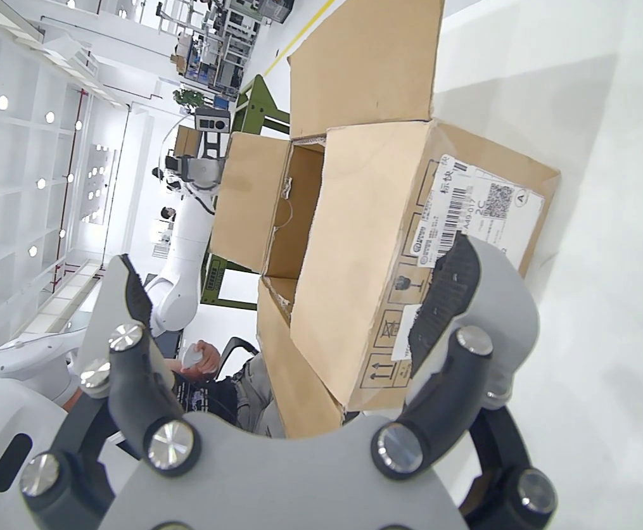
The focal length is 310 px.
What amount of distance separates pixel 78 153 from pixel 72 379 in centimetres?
759.1

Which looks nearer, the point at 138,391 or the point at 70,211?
the point at 138,391

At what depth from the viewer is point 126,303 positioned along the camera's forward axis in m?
0.089

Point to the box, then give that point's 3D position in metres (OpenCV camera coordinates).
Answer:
(371, 245), at (0.038, -0.015, 0.244)

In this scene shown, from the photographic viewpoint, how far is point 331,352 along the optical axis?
0.921 feet

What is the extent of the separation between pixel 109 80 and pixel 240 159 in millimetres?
7565

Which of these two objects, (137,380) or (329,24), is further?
(329,24)

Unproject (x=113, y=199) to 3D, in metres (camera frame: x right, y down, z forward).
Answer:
(-4.515, -1.380, 5.964)

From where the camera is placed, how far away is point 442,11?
0.178m

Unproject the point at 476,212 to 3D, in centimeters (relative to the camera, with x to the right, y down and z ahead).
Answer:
(12.1, -4.1, 24.0)

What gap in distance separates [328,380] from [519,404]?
17.8cm

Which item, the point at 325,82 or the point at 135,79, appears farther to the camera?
the point at 135,79

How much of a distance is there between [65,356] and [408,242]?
0.608 meters

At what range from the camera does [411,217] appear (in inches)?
8.64

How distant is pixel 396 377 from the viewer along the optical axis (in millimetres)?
267

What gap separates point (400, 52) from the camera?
213 mm

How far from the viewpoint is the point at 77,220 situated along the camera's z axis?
5.986 meters

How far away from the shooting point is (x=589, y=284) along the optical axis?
0.247 m
